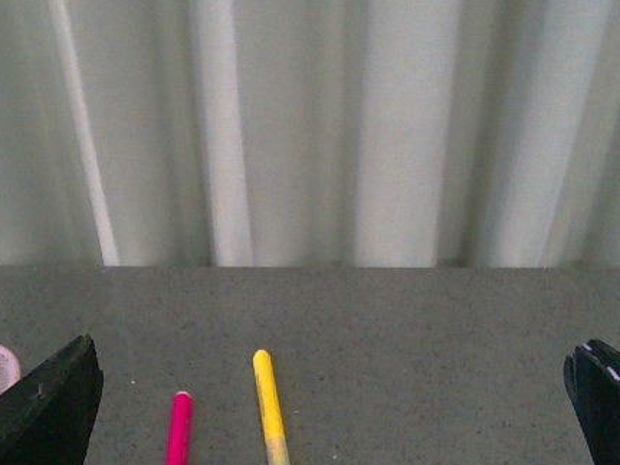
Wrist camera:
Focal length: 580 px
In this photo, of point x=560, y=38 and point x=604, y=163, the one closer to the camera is point x=560, y=38.
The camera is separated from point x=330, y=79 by 57.9 cm.
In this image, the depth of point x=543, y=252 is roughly 65.0 cm.
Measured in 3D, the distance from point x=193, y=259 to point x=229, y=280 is 9.2 cm.
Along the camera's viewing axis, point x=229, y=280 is 62.4 cm out.
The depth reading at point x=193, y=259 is 69.6 cm.
